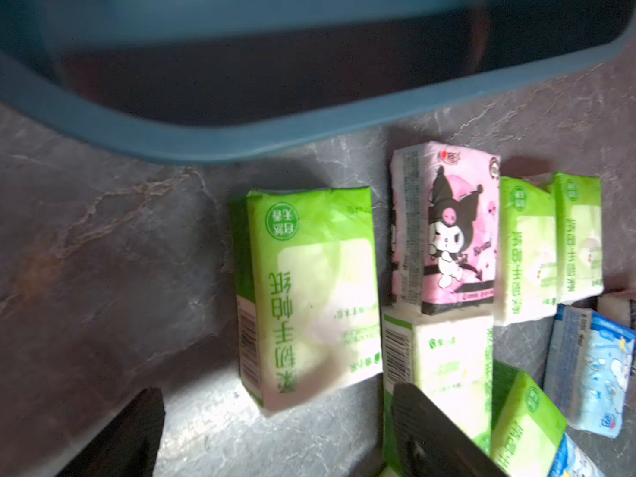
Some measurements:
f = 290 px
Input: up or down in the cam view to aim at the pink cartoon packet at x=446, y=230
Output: up
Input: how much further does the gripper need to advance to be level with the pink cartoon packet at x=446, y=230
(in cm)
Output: roughly 5.4 centimeters
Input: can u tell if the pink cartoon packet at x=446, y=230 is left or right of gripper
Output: right
